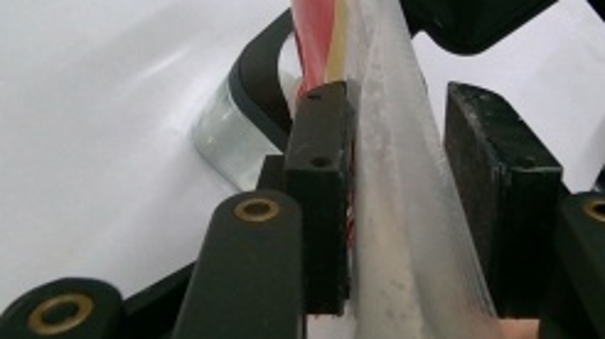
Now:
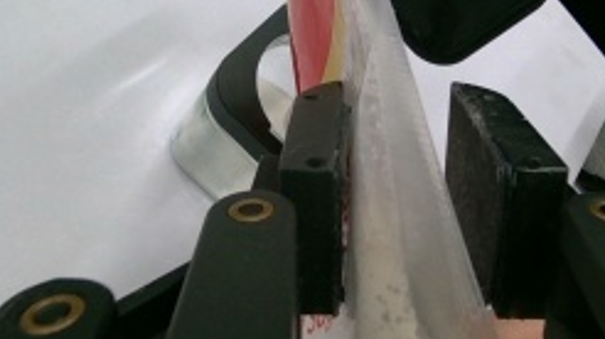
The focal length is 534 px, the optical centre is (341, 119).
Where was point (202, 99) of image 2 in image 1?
[225, 86]
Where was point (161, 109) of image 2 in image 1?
[183, 96]
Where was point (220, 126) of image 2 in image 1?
[242, 113]
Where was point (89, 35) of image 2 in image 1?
[115, 23]
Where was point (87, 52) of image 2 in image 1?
[112, 40]
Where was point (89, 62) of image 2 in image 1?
[115, 49]
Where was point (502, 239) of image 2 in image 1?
on the gripper
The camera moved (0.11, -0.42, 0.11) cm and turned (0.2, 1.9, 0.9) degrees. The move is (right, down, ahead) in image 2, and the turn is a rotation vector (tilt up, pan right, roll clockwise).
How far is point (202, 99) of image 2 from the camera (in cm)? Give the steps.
Same point in image 1: (225, 86)
Lens distortion: small
Without the rotation = (225, 86) rotated by (-0.2, -1.9, -0.9) degrees = (206, 90)
Shift in y = 90 - 99 = -9 px, too small to triangulate
Depth by eye ≈ 21.6 cm
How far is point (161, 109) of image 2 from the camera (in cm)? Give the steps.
Same point in image 1: (183, 96)
Lens distortion: small
Without the rotation = (183, 96) rotated by (-0.2, -1.9, -0.9) degrees = (163, 100)
Shift in y = 100 - 109 = -9 px, too small to triangulate
Depth by eye ≈ 27.0 cm
